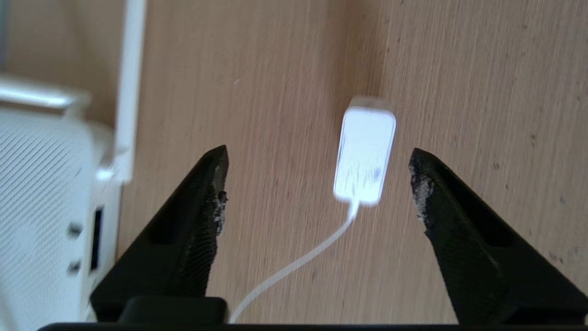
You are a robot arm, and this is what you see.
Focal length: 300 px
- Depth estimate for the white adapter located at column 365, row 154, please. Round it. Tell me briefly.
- Roughly 17 cm.
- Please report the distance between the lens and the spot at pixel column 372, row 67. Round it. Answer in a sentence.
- The depth is 22 cm.
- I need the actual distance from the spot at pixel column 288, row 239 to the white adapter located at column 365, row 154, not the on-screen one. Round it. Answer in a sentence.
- That's roughly 10 cm.
